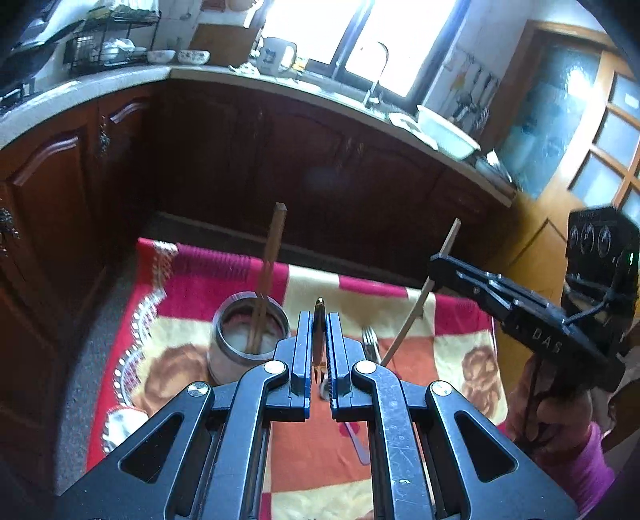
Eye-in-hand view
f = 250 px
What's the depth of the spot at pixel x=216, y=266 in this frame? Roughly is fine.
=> 15 inches.
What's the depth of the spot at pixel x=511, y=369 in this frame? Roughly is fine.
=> 31 inches.
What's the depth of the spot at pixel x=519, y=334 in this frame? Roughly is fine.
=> 4 inches.
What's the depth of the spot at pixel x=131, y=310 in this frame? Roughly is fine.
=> 12 inches.
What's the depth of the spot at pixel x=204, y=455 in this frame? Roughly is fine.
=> 2 inches.
